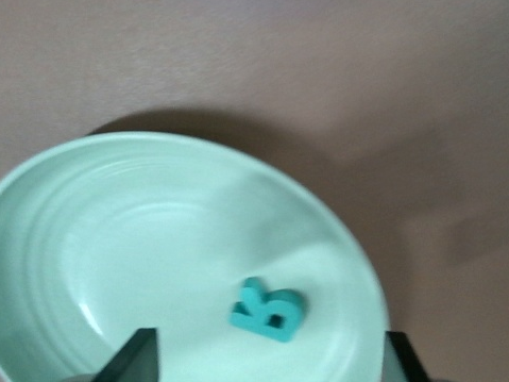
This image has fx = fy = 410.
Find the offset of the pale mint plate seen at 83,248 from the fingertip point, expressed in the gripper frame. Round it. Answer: Left by 10 cm; up by 3 cm; forward by 4 cm
